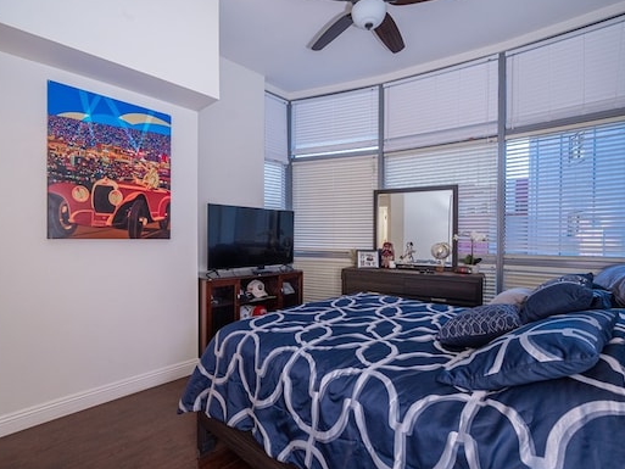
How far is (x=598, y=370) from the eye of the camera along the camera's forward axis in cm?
103

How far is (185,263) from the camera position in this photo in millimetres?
2961

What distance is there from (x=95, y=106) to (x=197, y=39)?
89 centimetres

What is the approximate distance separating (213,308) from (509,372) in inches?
106

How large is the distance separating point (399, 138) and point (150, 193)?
9.13ft

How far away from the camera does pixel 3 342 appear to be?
203cm

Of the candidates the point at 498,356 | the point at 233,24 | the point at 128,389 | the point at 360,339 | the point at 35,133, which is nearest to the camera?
the point at 498,356

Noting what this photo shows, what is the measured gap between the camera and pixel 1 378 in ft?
6.61

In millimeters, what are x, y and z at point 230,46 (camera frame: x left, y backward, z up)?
(833, -3462, 1909)

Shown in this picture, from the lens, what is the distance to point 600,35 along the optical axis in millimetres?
2914

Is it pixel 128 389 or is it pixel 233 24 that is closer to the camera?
pixel 128 389

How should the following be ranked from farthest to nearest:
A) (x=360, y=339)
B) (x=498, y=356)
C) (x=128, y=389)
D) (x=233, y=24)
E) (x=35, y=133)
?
(x=233, y=24), (x=128, y=389), (x=35, y=133), (x=360, y=339), (x=498, y=356)

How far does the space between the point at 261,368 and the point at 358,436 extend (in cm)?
55

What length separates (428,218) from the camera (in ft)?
12.3

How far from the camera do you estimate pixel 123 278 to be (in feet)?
8.44

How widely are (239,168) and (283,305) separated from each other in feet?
5.39

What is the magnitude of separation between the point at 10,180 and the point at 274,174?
2.82 metres

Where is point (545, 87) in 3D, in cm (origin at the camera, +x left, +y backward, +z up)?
(-217, -316, 137)

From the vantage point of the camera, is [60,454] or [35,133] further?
[35,133]

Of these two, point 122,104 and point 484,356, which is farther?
point 122,104

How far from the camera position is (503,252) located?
3.36 meters

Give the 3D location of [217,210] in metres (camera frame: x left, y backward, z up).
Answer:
(0.92, -3.26, 0.23)

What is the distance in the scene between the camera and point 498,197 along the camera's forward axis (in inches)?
133
